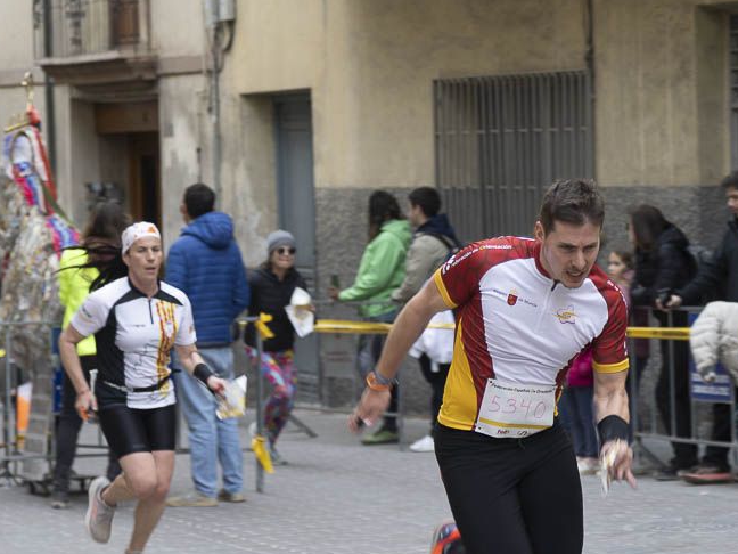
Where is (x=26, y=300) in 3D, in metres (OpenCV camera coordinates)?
(-2.28, 0.16, 13.90)

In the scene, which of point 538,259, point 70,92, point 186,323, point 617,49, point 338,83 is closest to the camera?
point 538,259

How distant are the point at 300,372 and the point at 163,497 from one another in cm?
1037

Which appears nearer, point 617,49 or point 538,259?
point 538,259

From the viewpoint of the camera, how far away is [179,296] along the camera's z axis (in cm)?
1042

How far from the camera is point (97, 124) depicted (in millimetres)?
24587

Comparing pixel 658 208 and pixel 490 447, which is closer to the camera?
pixel 490 447

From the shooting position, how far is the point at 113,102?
78.8ft

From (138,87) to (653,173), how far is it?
351 inches

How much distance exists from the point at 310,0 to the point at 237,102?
5.53 ft

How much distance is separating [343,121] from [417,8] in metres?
1.50

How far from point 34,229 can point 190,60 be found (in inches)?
313

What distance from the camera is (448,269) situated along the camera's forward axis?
21.5ft

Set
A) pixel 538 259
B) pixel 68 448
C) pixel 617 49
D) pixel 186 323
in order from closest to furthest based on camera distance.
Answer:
pixel 538 259 < pixel 186 323 < pixel 68 448 < pixel 617 49

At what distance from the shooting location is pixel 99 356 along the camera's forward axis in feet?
33.2

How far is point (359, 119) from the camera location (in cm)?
1917

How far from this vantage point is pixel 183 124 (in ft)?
72.5

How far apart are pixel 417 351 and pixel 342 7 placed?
5.25m

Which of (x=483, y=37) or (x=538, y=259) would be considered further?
(x=483, y=37)

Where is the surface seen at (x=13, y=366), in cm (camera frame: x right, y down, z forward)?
(-237, 60, 1387)

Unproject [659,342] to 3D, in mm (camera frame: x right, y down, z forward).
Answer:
(1854, 417, 13033)

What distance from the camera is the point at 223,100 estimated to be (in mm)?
21341

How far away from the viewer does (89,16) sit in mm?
23783
